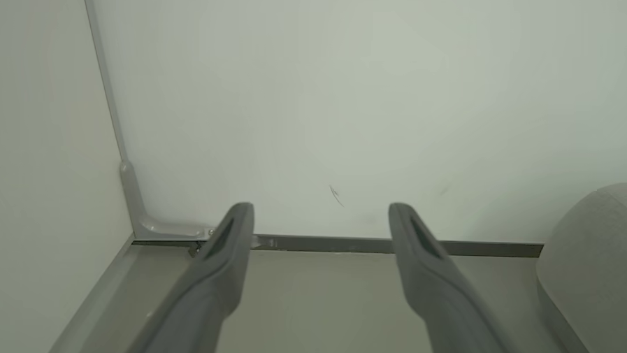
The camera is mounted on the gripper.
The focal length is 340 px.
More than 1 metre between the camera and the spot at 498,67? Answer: Nope
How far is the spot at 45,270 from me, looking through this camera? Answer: 0.564 metres
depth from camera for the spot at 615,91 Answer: 0.710 metres
